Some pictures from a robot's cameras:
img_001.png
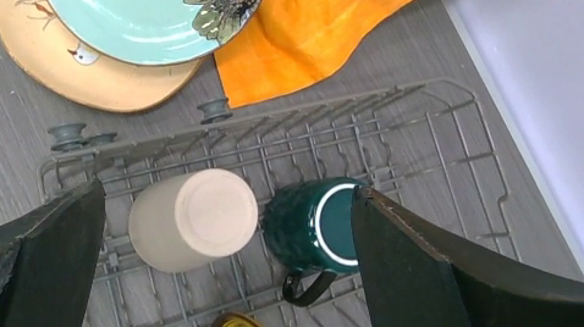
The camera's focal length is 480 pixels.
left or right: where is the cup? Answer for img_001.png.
left
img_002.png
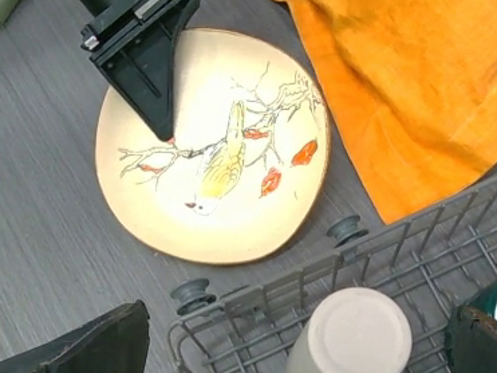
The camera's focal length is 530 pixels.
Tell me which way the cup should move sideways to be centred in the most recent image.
left
